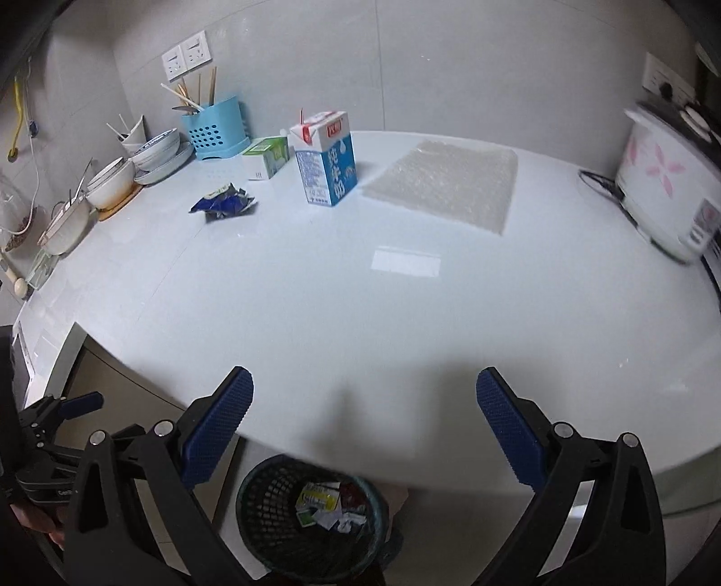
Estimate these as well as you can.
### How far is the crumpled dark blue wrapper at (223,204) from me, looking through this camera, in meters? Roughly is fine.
Maybe 0.32 meters.

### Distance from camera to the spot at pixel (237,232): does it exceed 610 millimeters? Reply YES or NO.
NO

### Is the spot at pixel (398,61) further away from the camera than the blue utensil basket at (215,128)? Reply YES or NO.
NO

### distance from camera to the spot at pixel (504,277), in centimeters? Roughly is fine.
The depth is 24 centimeters.

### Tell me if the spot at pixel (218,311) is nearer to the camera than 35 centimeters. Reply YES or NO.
YES

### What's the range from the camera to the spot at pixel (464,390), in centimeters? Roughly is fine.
19 centimeters, roughly.

